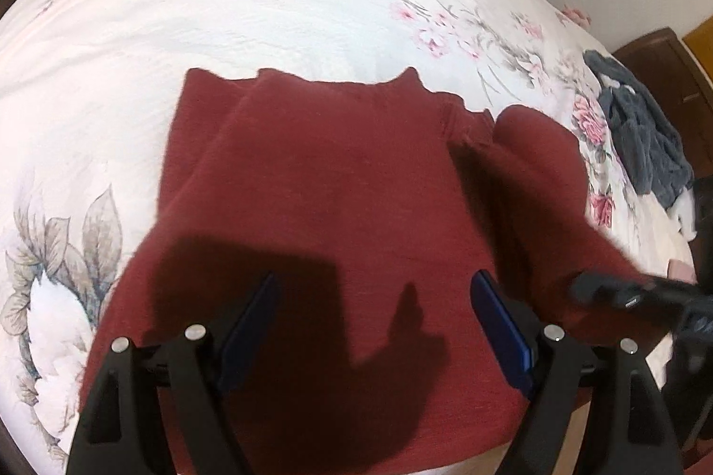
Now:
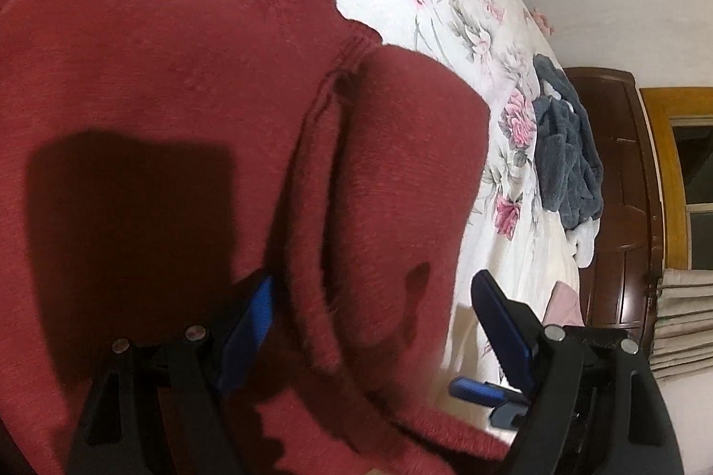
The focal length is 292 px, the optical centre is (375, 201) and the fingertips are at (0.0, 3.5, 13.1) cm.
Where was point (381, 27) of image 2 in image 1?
[457, 89]
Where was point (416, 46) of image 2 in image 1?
[487, 93]
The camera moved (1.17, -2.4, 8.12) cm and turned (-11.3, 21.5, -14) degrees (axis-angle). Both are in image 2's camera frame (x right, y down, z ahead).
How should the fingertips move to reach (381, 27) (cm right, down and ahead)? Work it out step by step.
In image 1: (457, 89)
Lens distortion: too large to triangulate
Depth: about 24.7 cm
Right of the camera: about 0.6 cm
Down from the camera: about -16.9 cm
From the fingertips = (right, down, depth) - fingertips = (0.6, -16.9, 24.7) - (0.0, 3.5, 13.1) = (0.6, -20.4, 11.6) cm
Would closing now pinch that exact spot? no
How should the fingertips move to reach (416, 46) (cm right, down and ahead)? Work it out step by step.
In image 1: (487, 93)
Lens distortion: too large to triangulate
Depth: about 28.9 cm
Right of the camera: about 4.6 cm
Down from the camera: about -17.3 cm
From the fingertips = (right, down, depth) - fingertips = (4.6, -17.3, 28.9) - (0.0, 3.5, 13.1) = (4.6, -20.8, 15.8) cm
Would closing now pinch that exact spot? no
